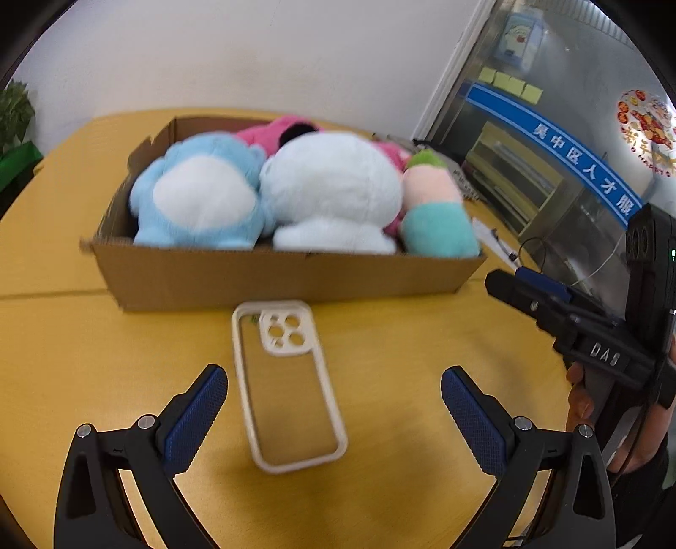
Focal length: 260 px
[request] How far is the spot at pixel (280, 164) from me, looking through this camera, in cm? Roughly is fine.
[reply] The spot at pixel (280, 164) has a depth from the camera of 25 cm.
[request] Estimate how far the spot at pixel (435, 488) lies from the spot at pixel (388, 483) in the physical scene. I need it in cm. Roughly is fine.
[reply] The Euclidean distance from the spot at pixel (388, 483) to the spot at pixel (435, 488) measures 6 cm.
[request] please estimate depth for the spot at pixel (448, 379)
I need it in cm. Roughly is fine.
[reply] The camera sees the spot at pixel (448, 379) at a depth of 10 cm.
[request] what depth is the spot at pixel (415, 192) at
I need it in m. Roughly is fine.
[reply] The distance from the camera to the spot at pixel (415, 192) is 0.33 m.
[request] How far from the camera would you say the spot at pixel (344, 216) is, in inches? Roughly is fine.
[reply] The spot at pixel (344, 216) appears at a camera distance of 10 in.
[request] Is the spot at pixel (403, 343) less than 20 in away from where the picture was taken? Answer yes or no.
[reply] yes
